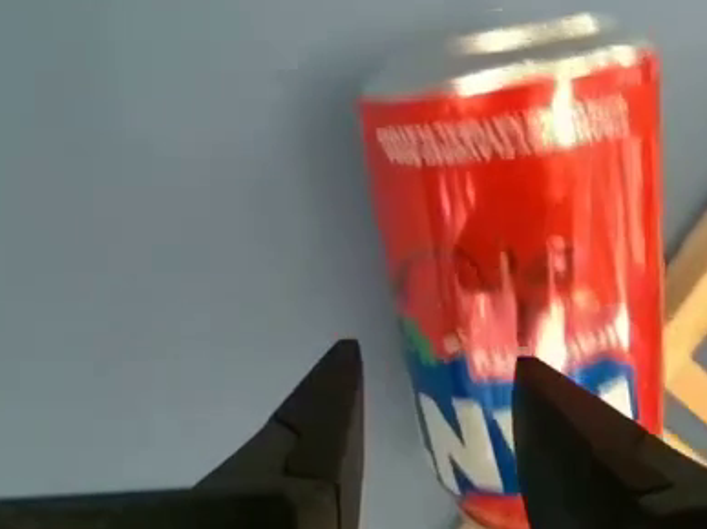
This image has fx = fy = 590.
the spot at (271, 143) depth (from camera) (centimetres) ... 16
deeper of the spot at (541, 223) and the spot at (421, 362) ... spot at (421, 362)
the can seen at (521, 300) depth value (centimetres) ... 12
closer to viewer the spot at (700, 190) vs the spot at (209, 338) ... spot at (209, 338)
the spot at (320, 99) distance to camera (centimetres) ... 16
